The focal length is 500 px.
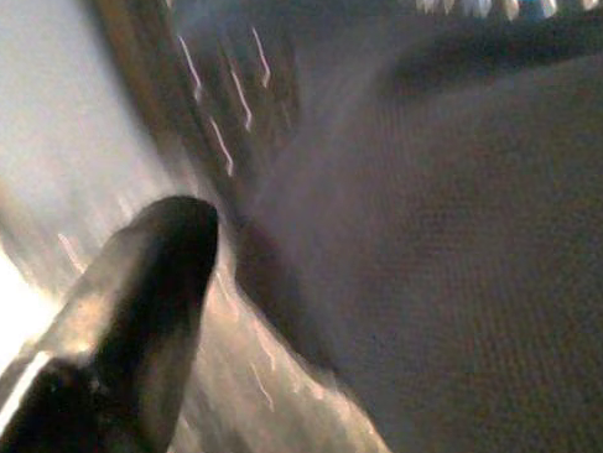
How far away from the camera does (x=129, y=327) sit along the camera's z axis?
2.41 inches

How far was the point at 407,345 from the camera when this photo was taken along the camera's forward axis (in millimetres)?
63

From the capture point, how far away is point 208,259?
8.1 centimetres

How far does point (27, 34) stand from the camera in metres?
0.20

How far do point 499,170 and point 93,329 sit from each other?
2.05 inches

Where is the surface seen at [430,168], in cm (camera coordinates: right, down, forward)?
(1.7, -0.8, 6.5)

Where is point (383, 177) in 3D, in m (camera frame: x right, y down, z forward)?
(0.012, -0.007, 0.071)

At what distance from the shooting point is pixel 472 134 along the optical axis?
0.06 meters

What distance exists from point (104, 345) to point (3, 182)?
0.16 metres

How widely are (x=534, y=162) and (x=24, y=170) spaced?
193 millimetres

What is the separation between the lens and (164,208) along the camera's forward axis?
0.08 meters

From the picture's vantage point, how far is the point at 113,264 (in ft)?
0.22

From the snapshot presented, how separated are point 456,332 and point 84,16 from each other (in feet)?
0.72

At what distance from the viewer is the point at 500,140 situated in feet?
0.20

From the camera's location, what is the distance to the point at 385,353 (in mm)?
66

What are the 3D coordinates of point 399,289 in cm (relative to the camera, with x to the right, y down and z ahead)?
(1.3, 0.8, 6.5)
